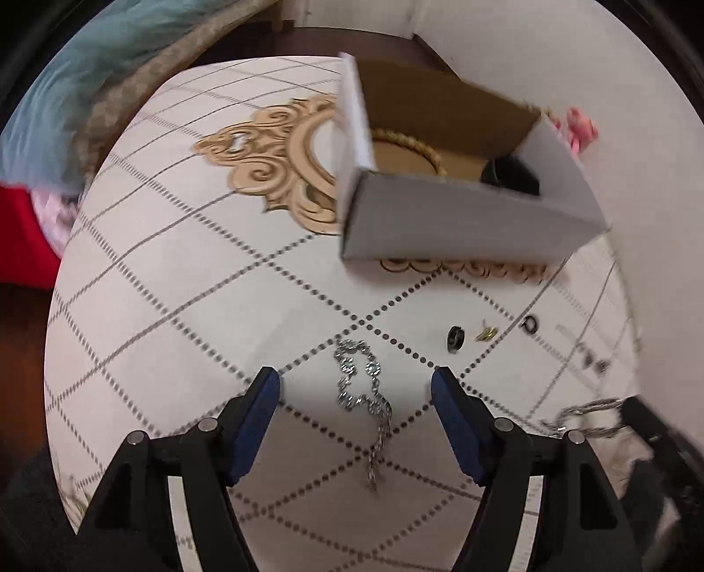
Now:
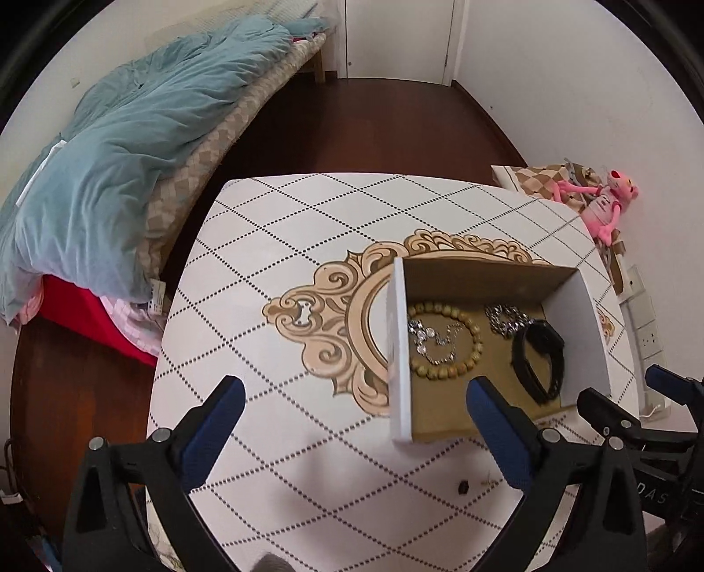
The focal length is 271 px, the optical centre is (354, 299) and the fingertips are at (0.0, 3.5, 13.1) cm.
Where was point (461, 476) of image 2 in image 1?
[448, 322]
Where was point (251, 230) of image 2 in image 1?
[193, 95]
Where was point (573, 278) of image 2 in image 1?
[541, 122]
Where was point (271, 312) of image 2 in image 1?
[201, 146]
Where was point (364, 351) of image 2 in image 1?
[305, 169]
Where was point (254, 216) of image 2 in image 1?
[198, 87]
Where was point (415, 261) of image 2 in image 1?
[371, 64]
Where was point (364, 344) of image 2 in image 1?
[307, 164]
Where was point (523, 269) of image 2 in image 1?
[487, 98]
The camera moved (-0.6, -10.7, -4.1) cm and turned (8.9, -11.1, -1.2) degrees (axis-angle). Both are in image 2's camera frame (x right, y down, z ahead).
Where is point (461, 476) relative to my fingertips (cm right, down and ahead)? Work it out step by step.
Match in image 1: (448, 322)
Lens distortion: too large to triangulate
Estimated depth: about 17.4 cm
Right of the camera: about 8.8 cm
Down from the camera: about 14.5 cm
Offset = (right, down, depth) - fingertips = (8.8, 14.5, 17.4) - (0.0, 3.5, 13.1) = (8.8, 11.0, 4.3) cm
If I closed now, would that point be between the fingertips? no
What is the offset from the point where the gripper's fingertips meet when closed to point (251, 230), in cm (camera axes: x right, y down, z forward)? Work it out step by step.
Match in image 1: (193, 95)
Lens distortion: too large to triangulate
Estimated depth: about 28.9 cm
Right of the camera: about -11.8 cm
Down from the camera: about -7.9 cm
Offset = (right, down, depth) - fingertips = (-11.8, -7.9, 28.9) - (0.0, 3.5, 13.1) = (-11.8, -11.4, 15.8) cm
If I closed now, would that point be between the fingertips? no
